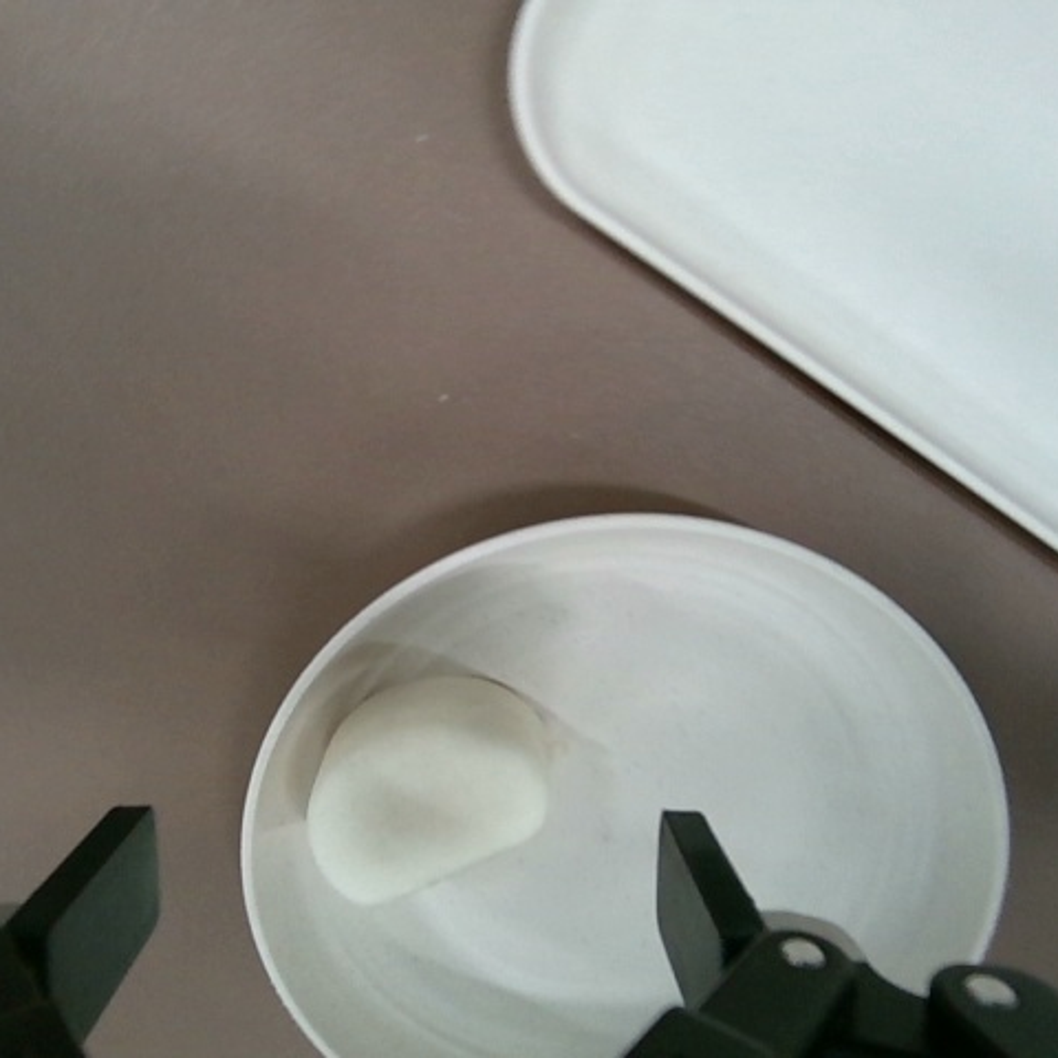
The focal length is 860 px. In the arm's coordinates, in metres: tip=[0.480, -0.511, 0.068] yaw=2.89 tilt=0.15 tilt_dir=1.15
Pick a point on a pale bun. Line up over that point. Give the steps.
Pale bun: pixel (426, 783)
Going straight down, the gripper lands at: (423, 748)
Gap right in the picture ≈ 0.001 m
Gap up in the picture ≈ -0.008 m
Picture right, in the arm's axes = (cos(yaw), sin(yaw)) = (cos(2.89), sin(2.89)) = (-0.969, 0.249)
Picture up, in the arm's axes = (-sin(yaw), cos(yaw)) = (-0.249, -0.969)
Move = gap right * picture right + gap up * picture up = 0.001 * (-0.969, 0.249) + (-0.008) * (-0.249, -0.969) = (0.001, 0.008) m
Target = tip + move = (0.480, -0.511) + (0.001, 0.008) = (0.481, -0.503) m
Distance to move = sqrt(0.001^2 + 0.008^2) = 0.008 m
Lined up before the move (within 0.02 m)? 0.008 < 0.02, so yes
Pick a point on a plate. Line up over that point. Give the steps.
Plate: pixel (807, 752)
Going straight down, the gripper lands at: (423, 748)
Gap right in the picture ≈ 0.103 m
Gap up in the picture ≈ -0.015 m
Picture right, in the arm's axes = (cos(yaw), sin(yaw)) = (cos(2.89), sin(2.89)) = (-0.969, 0.249)
Picture up, in the arm's axes = (-sin(yaw), cos(yaw)) = (-0.249, -0.969)
Move = gap right * picture right + gap up * picture up = 0.103 * (-0.969, 0.249) + (-0.015) * (-0.249, -0.969) = (-0.096, 0.040) m
Target = tip + move = (0.480, -0.511) + (-0.096, 0.040) = (0.384, -0.471) m
Distance to move = sqrt((-0.096)^2 + 0.040^2) = 0.104 m
Lined up before the move (within 0.02 m)? 0.104 >= 0.02, so no
